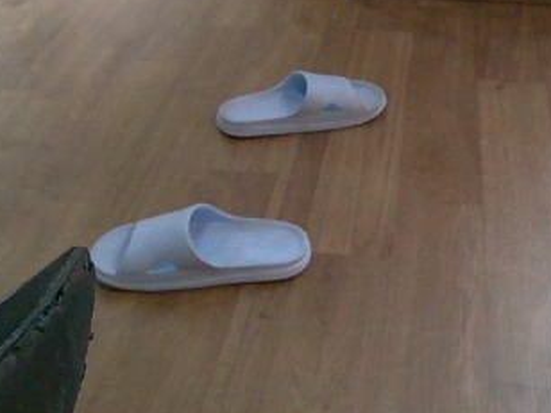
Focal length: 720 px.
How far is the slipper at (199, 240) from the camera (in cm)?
78.3
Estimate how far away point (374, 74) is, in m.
1.150
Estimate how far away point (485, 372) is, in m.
0.673
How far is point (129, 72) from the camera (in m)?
1.155
